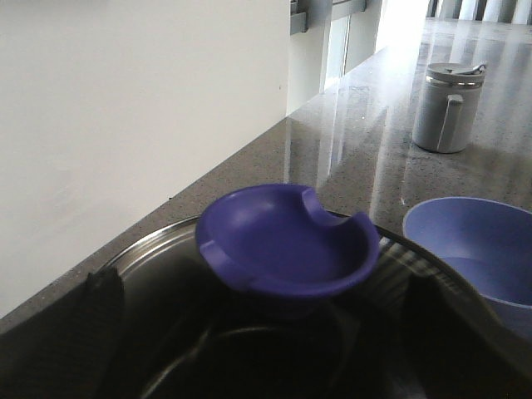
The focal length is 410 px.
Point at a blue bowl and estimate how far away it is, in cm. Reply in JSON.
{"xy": [268, 238], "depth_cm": 15.1}
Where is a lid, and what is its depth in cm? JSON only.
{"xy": [450, 72], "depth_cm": 63.8}
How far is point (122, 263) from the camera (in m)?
0.210
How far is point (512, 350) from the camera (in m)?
0.074
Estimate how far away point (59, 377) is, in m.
0.077
